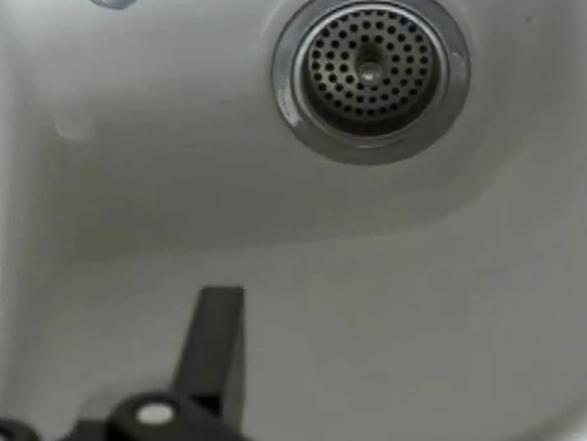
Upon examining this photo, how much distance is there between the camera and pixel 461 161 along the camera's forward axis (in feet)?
1.89

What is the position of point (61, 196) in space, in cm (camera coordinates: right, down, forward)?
(-14.0, -1.5, 57.3)

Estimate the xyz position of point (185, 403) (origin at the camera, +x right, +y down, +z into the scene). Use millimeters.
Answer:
(-14, 23, 119)

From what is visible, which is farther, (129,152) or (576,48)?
(129,152)

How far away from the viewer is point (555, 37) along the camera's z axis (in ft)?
1.71

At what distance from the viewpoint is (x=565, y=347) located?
0.45 meters

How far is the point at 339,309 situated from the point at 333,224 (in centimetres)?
5.9

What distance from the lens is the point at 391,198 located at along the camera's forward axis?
0.59 m

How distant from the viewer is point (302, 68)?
1.807ft

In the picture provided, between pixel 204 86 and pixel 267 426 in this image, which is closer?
pixel 267 426

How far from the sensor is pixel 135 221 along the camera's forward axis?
0.59 metres

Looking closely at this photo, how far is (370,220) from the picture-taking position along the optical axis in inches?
23.41

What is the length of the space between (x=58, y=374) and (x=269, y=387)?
0.12 meters

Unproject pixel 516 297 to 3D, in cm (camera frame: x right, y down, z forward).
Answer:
(12.5, 4.3, 52.5)

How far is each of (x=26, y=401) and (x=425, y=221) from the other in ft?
0.85

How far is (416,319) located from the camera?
55.4 cm

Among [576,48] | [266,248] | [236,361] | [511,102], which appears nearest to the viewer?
[236,361]

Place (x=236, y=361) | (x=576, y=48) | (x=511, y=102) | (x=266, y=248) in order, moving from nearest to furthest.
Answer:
(x=236, y=361) → (x=576, y=48) → (x=511, y=102) → (x=266, y=248)

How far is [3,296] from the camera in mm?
493

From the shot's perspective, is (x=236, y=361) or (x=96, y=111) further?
(x=96, y=111)

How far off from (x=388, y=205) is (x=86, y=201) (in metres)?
0.19

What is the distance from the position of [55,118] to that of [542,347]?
0.30m

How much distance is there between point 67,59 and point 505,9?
248mm
